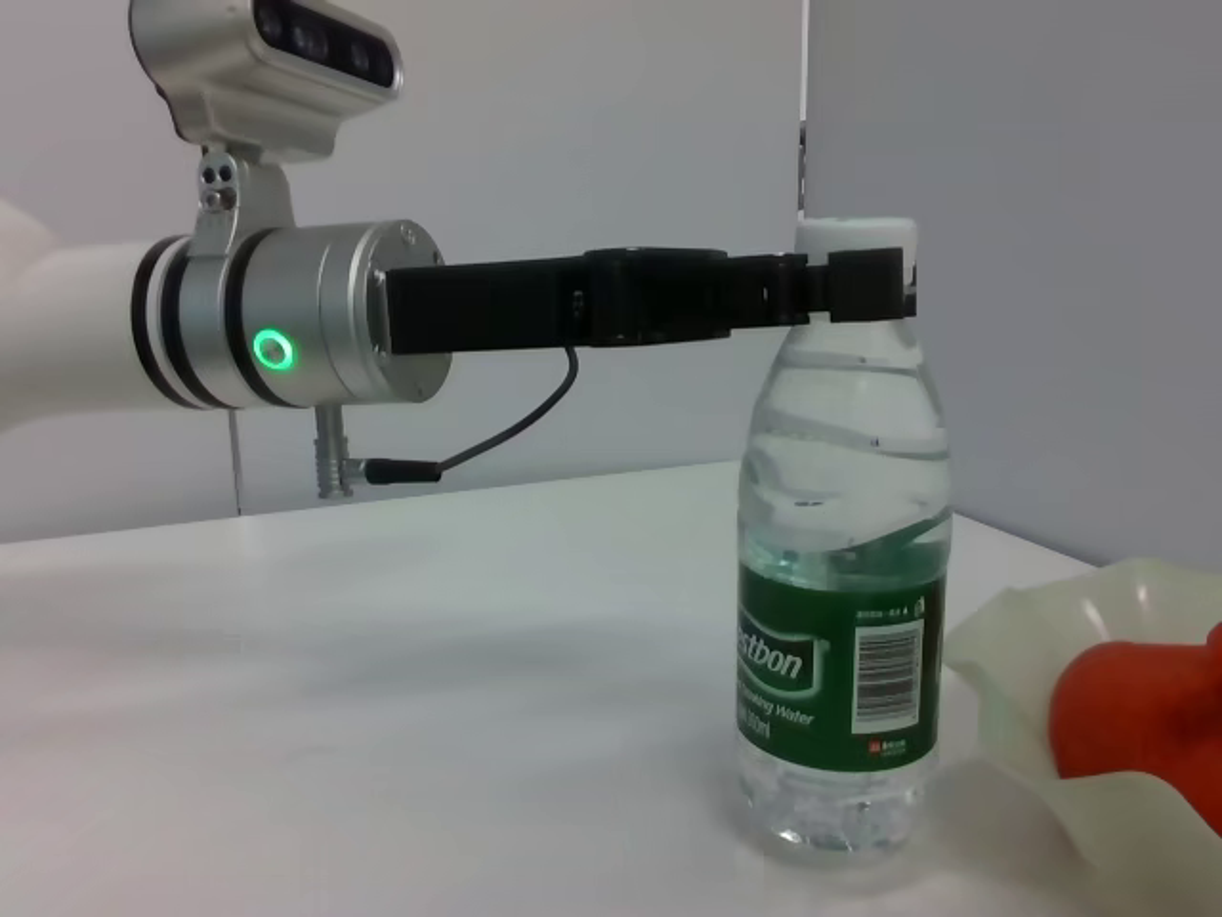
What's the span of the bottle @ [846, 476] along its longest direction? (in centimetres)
About 16.8 cm, I think.
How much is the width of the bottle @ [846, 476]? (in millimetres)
About 56 mm, judging by the image.
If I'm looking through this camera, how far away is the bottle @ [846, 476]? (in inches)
Close to 11.9 in.
